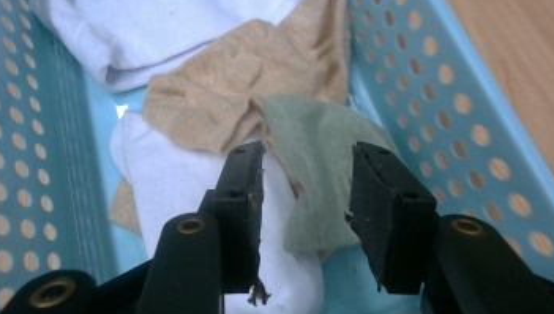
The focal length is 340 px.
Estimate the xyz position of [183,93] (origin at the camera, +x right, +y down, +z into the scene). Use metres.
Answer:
(-0.056, -0.038, 0.204)

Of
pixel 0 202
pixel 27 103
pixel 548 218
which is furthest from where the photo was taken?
pixel 27 103

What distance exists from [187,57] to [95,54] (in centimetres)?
5.3

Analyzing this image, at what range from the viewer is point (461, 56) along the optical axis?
0.136 metres

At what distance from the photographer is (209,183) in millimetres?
176

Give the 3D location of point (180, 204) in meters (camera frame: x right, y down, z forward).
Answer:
(-0.048, 0.024, 0.171)

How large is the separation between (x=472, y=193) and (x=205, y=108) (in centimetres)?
14.0

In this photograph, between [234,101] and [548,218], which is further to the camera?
[234,101]

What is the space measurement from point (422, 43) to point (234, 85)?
0.342 ft

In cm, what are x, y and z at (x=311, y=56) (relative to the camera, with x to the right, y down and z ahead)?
(2.2, -6.3, 21.4)

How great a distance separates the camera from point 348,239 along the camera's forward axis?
0.161 meters

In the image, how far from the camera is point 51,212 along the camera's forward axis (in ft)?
0.571

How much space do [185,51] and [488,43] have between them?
0.678 feet

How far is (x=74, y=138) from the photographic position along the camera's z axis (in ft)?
0.671

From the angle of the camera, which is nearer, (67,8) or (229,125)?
(229,125)

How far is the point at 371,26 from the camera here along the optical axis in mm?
194

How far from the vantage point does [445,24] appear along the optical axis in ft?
0.459

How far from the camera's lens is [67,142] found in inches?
7.98

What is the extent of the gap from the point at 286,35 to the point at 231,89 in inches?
1.99

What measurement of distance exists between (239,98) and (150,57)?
0.068 meters

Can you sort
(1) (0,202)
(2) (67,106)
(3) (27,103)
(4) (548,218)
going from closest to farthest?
(4) (548,218) → (1) (0,202) → (3) (27,103) → (2) (67,106)

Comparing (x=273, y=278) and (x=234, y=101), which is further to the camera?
(x=234, y=101)

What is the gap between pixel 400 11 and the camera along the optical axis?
0.166 metres
